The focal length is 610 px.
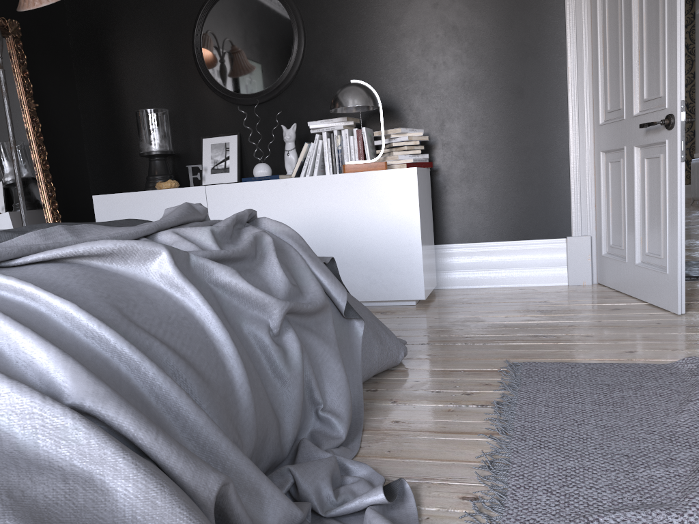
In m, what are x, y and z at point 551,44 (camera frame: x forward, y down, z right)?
(4.04, -1.54, 1.35)

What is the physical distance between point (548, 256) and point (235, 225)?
2691 millimetres

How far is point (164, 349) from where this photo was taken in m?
1.32

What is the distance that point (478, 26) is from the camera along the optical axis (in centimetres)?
414

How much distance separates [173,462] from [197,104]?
13.8ft

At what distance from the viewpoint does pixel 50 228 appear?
175cm

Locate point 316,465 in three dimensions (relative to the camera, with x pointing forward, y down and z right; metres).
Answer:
(1.52, 0.48, -0.08)

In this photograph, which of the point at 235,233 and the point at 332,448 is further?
the point at 235,233

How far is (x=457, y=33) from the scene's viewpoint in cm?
418

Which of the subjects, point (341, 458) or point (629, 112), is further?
point (629, 112)

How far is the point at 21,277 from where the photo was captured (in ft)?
4.40

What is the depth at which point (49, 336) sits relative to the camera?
1.14 m

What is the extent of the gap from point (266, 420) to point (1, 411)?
2.48 feet

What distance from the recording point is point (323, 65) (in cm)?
447

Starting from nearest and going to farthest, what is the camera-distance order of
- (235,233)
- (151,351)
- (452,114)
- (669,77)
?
(151,351), (235,233), (669,77), (452,114)

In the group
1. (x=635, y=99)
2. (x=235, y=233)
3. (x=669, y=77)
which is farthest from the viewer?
(x=635, y=99)

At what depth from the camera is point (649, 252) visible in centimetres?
343

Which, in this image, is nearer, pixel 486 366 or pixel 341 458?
pixel 341 458

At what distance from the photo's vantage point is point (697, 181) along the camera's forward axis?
34.4 ft

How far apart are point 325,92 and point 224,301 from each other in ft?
10.3

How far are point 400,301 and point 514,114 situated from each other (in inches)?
60.1

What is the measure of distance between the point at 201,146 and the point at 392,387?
3.13 meters

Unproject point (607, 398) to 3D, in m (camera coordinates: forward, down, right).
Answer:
(2.07, 0.43, 0.88)
